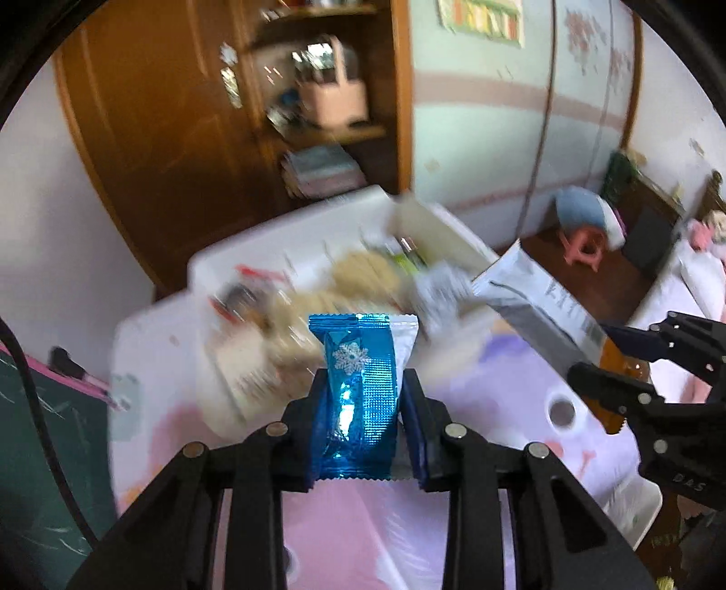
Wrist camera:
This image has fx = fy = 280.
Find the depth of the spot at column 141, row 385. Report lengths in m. 0.302 m
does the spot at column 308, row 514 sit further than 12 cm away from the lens Yes
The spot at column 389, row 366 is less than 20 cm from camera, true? Yes
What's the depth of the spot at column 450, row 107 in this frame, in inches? 27.0 in
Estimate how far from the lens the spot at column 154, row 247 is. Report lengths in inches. 46.3 in
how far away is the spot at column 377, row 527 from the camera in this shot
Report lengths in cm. 19.9 cm
